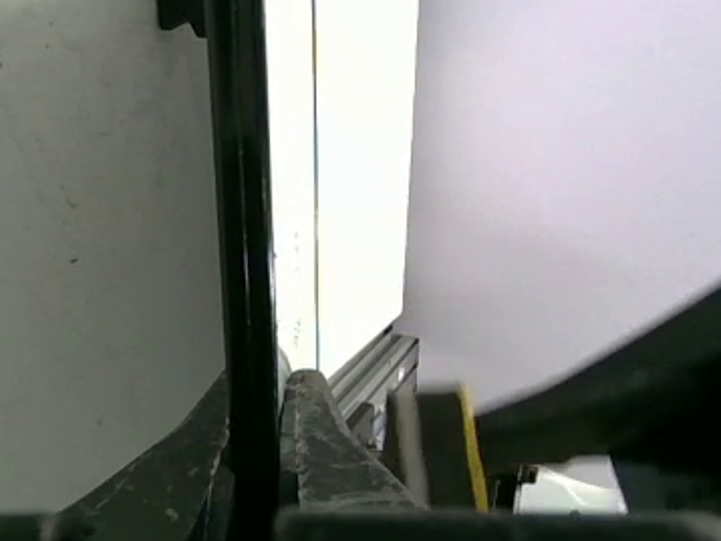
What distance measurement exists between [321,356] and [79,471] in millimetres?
284

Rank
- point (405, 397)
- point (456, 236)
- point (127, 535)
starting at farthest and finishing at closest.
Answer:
point (456, 236) → point (405, 397) → point (127, 535)

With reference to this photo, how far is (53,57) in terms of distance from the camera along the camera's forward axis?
25.4cm

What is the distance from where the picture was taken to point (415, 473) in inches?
6.67

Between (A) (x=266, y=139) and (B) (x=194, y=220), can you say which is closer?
(A) (x=266, y=139)

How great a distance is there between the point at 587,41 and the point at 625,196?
0.154 meters

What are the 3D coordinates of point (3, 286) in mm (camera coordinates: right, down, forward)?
(-112, 5, 240)

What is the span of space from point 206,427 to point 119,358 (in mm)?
216

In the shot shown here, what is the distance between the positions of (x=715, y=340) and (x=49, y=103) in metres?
0.210

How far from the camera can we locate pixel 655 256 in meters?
0.799

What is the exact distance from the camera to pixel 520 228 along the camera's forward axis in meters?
0.828

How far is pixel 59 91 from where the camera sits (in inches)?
10.21

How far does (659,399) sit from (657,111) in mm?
631

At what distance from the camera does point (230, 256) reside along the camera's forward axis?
3.40 inches

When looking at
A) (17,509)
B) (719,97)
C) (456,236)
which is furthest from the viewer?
(456,236)

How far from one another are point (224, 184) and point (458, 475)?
4.21 inches

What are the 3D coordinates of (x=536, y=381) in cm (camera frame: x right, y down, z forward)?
(18.6, 11.9, 85.6)

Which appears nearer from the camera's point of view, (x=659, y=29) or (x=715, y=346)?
(x=715, y=346)

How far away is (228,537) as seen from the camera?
0.087m

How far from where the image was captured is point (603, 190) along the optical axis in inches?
31.51

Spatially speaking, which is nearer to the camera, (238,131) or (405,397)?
(238,131)

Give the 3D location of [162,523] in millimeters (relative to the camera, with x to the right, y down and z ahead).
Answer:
(-19, 25, 74)

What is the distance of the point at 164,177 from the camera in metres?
0.331
